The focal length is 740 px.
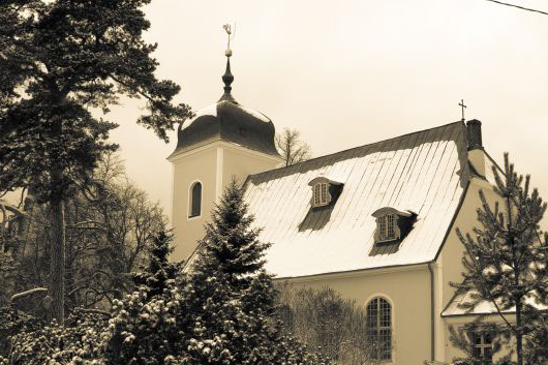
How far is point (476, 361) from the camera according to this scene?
39.8 feet

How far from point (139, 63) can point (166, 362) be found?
446 inches

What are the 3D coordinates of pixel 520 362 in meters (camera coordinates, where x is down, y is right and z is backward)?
(2.86, 3.92, -11.89)

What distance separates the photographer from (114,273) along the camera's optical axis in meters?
28.6

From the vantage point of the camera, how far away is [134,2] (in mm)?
19308

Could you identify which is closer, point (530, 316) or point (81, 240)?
point (530, 316)

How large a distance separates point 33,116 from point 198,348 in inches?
421

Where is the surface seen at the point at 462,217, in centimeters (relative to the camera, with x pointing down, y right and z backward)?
(106, 571, -2263)

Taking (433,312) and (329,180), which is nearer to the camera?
(433,312)

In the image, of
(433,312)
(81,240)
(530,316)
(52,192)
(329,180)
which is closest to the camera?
(530,316)

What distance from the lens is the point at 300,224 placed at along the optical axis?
2799 cm

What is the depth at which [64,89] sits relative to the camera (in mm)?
18630

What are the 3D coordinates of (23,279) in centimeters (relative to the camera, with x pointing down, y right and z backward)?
(378, -974, -2881)

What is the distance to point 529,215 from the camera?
41.3 ft

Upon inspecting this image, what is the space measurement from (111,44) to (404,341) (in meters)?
11.8

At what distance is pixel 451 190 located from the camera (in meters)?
23.4

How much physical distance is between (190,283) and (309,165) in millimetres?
20498

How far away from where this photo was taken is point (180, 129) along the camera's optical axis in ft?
119

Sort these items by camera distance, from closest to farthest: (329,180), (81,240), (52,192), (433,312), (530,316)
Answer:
1. (530,316)
2. (52,192)
3. (433,312)
4. (329,180)
5. (81,240)

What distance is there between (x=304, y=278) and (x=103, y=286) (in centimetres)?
1203

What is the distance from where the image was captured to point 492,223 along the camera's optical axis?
499 inches

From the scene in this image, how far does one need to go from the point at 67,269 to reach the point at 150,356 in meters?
22.6

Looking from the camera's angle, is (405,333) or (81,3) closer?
(81,3)
